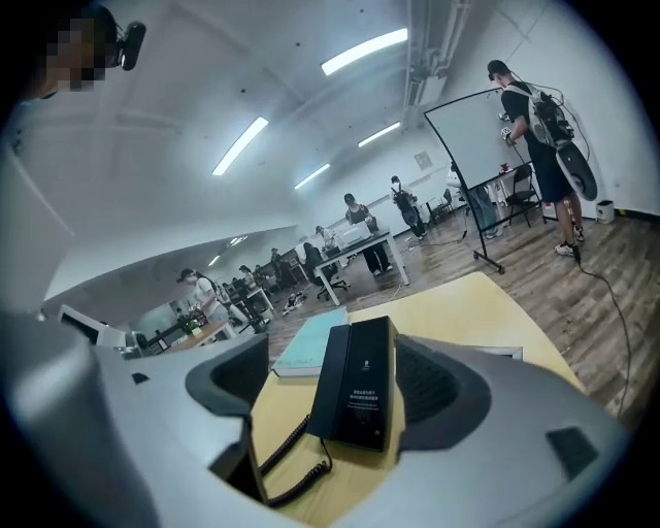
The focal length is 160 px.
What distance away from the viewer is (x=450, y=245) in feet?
7.319

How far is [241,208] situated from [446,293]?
15.231 ft

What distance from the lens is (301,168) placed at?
13.572 ft

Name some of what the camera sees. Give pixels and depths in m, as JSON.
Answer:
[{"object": "telephone", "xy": [361, 397], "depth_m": 0.169}]

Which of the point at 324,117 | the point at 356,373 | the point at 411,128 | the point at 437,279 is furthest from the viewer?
the point at 411,128

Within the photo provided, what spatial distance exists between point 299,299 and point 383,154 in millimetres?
5099

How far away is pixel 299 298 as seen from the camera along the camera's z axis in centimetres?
366.2

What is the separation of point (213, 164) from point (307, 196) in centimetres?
354.7

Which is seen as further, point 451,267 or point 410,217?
point 410,217

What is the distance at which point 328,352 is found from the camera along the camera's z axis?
0.260 meters

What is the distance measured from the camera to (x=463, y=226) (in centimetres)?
258.2

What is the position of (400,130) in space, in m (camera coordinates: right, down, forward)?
(2.286, -4.230, 3.882)

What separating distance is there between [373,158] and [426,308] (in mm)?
5582

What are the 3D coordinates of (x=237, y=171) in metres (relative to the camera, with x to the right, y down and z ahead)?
(-2.047, -2.022, 2.918)

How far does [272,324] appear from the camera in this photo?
3.097m

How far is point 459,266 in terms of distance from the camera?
5.231 ft

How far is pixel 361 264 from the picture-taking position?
4093 millimetres

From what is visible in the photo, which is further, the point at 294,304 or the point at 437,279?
the point at 294,304
